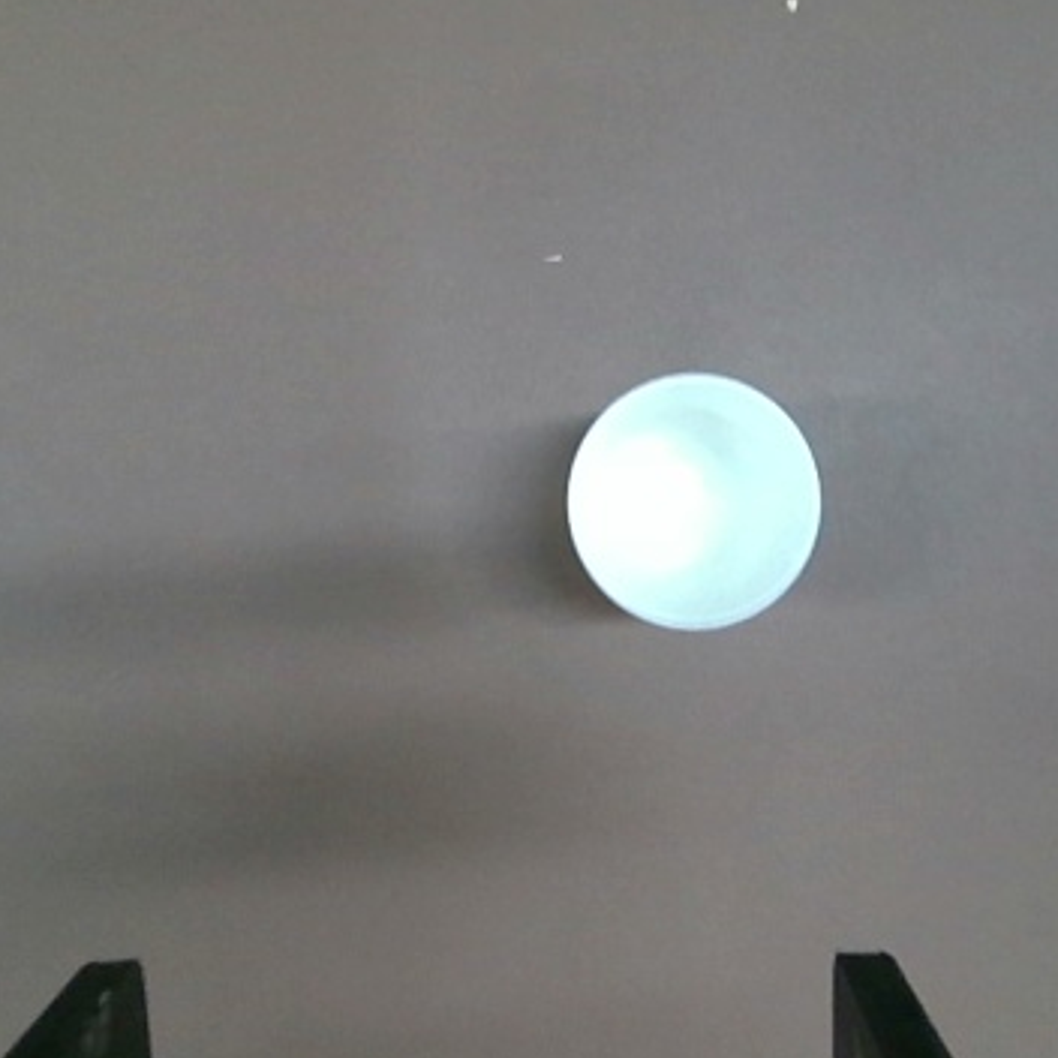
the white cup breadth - 78 mm.
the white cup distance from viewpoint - 399 mm.
